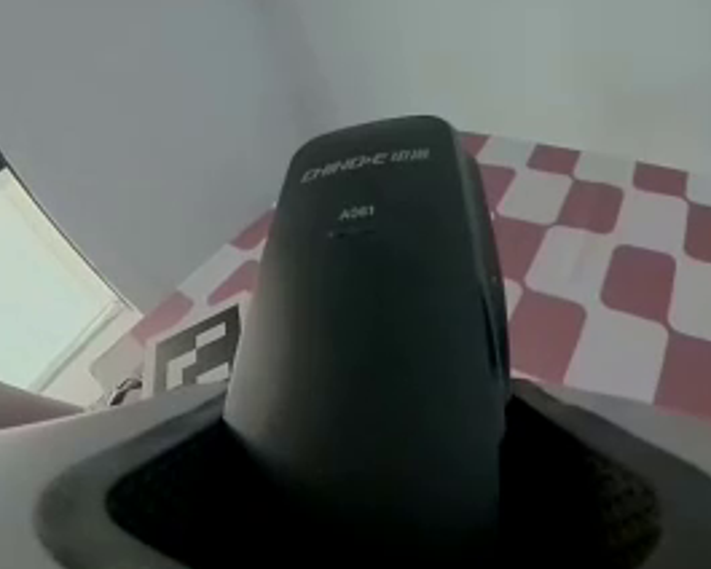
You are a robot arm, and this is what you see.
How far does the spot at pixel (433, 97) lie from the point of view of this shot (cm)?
116.4
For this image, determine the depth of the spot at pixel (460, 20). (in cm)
90.1
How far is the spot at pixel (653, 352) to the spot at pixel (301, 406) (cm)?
33.5
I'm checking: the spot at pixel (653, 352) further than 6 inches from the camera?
yes
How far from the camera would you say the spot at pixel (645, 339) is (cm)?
30.7
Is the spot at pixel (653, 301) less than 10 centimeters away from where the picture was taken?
no
